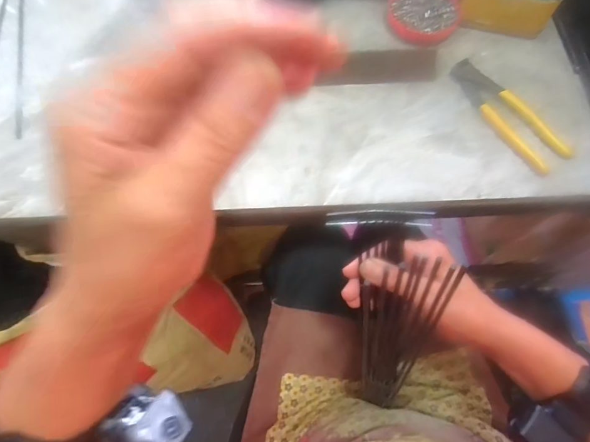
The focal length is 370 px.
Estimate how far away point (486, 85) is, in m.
0.426
